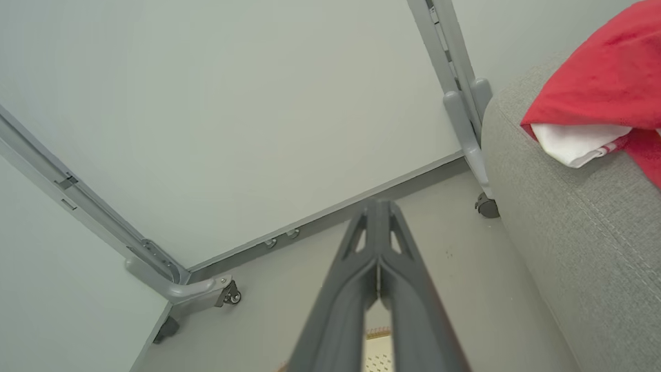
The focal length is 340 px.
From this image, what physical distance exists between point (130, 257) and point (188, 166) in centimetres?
30.0

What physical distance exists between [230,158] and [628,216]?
2.721 ft

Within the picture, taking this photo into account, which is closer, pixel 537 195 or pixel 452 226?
pixel 537 195

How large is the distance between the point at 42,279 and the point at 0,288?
0.246 feet

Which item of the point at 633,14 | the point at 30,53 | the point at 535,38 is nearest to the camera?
the point at 633,14

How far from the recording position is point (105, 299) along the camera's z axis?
0.872 meters

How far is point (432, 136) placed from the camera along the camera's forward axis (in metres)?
0.823

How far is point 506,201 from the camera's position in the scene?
16.71 inches

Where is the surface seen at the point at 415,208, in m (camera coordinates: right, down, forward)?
(0.223, 0.059, 0.871)

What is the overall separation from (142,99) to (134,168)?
0.670 feet

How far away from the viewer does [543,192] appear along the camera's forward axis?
308mm

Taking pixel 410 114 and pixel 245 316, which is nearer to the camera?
pixel 410 114

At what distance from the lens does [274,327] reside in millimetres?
830

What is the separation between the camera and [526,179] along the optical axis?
343mm

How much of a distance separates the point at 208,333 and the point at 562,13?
115.2cm

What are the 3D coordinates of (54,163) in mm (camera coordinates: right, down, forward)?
(-714, -59, 930)

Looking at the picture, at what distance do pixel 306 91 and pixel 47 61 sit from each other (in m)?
0.579

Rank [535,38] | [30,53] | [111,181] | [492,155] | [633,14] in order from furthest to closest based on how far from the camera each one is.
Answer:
1. [111,181]
2. [30,53]
3. [535,38]
4. [492,155]
5. [633,14]

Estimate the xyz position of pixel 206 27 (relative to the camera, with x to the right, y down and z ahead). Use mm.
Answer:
(-259, -334, 729)

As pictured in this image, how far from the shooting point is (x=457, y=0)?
0.653 metres

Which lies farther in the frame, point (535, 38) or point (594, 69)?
point (535, 38)

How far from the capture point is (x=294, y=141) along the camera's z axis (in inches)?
33.76

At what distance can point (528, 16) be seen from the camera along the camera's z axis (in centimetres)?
65.2
